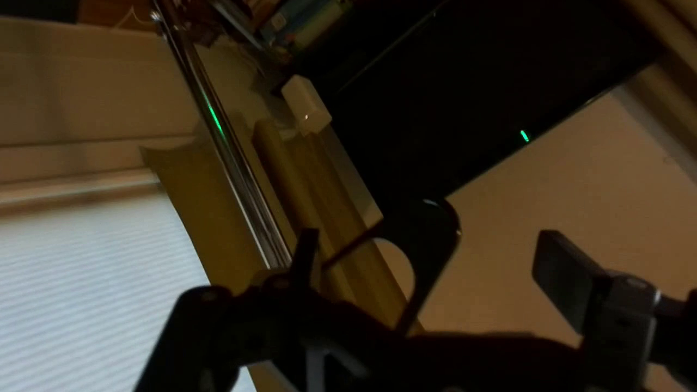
how about the surface at (524,228), is it farther than 2 meters from the camera
[1] No
[2] Yes
1

distance camera the surface at (53,214)
[1] 2.2 meters
[2] 0.5 meters
[3] 1.0 meters
3

Depth estimate for the surface at (107,377), please.
[1] 0.9 meters
[2] 0.5 meters
1

I'd like the distance from the camera to the surface at (388,291).
[1] 1.4 meters
[2] 0.8 meters
1

